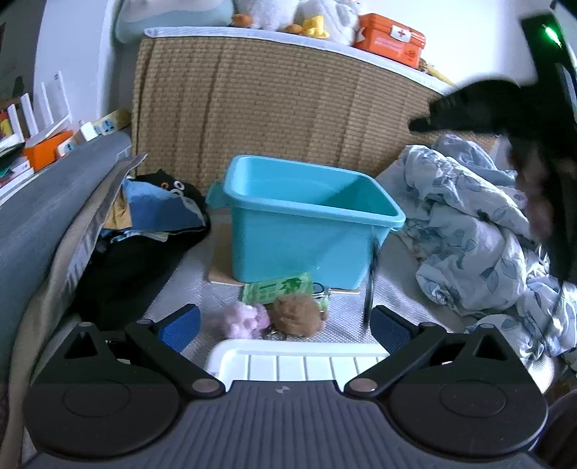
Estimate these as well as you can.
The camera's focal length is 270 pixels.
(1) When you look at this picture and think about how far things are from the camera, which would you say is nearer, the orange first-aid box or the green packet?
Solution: The green packet.
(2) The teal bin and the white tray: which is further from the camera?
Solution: The teal bin.
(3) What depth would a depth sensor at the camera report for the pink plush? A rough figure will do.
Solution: 297 mm.
